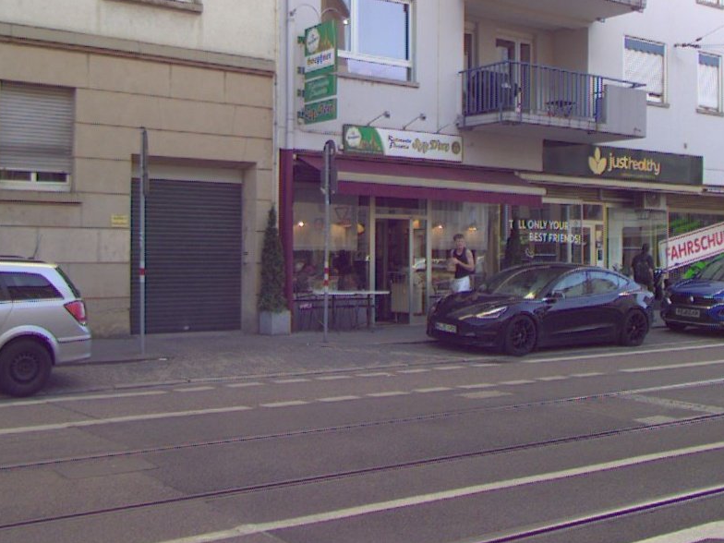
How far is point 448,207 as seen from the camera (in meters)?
20.2

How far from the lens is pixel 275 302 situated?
1616 cm

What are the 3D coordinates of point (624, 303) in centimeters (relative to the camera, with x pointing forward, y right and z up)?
(1666, 470, -54)

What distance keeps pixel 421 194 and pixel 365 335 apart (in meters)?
4.80

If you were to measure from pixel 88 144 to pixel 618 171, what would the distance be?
44.1ft

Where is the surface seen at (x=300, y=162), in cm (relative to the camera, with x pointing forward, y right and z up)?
(1740, -120, 201)

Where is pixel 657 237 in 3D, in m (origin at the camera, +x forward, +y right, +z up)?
(25.81, 8.19, 0.93)

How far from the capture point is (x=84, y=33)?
14245 mm

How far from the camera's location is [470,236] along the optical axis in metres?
20.6

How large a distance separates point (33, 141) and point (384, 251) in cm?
870

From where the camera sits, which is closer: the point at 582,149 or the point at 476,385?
the point at 476,385

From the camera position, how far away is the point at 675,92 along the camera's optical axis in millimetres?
23692

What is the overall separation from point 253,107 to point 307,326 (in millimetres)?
3918

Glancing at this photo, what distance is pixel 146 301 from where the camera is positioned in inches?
610

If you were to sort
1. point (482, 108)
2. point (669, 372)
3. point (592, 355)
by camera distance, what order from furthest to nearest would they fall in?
point (482, 108)
point (592, 355)
point (669, 372)

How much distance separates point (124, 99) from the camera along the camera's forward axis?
14.8m

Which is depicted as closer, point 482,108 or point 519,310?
point 519,310

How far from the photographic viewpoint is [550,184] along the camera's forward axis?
22020 mm

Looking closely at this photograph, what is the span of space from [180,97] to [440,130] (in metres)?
5.92

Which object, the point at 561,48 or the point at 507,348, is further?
the point at 561,48

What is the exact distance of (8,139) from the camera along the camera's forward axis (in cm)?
1387

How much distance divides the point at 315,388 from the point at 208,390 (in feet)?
3.89

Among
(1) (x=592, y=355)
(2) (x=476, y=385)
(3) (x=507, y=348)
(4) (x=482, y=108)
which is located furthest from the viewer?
(4) (x=482, y=108)
